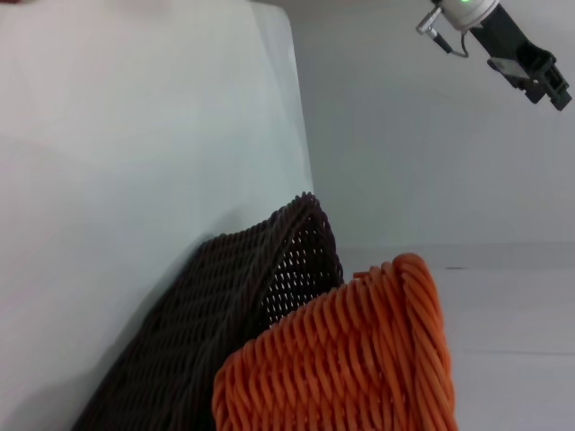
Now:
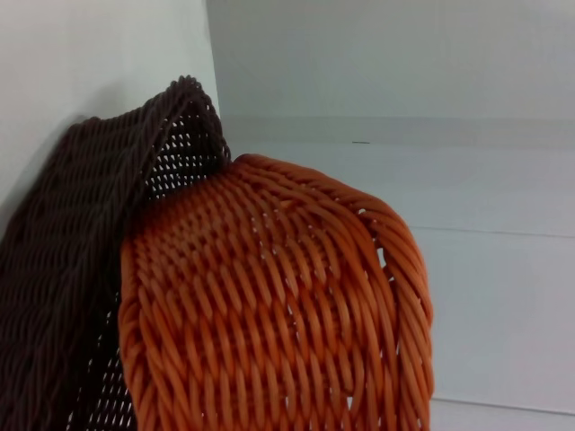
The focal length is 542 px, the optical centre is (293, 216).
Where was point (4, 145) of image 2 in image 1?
[148, 258]
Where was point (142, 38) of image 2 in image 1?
[260, 170]
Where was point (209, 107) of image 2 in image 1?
[325, 223]
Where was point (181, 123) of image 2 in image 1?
[299, 239]
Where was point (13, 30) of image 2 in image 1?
[161, 160]
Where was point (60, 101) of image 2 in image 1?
[194, 222]
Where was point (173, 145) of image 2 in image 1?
[290, 262]
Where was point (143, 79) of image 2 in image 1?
[260, 206]
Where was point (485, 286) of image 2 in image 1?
out of view
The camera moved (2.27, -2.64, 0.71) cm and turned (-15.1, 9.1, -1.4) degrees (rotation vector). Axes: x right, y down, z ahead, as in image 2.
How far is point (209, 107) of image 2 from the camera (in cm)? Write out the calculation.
In image 1: (325, 223)
Lens distortion: small
Without the rotation = (325, 223) rotated by (15.1, -9.1, 1.4) degrees = (239, 76)
Shift in y = 76 − 107 = -31 px
Pixels from centre = 76 − 216 = -140 px
Depth = (focal length × move down − pixels from centre × move ahead) ÷ shift = (542 × (-2.64) − (-140) × 0.71) ÷ (-31) = (-1430.88 − (-99.4)) ÷ (-31) = -1331.48 ÷ (-31) = 43.0 cm
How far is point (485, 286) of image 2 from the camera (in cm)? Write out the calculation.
In image 1: out of view, so can't triangulate
Depth by eye ≈ 79.7 cm
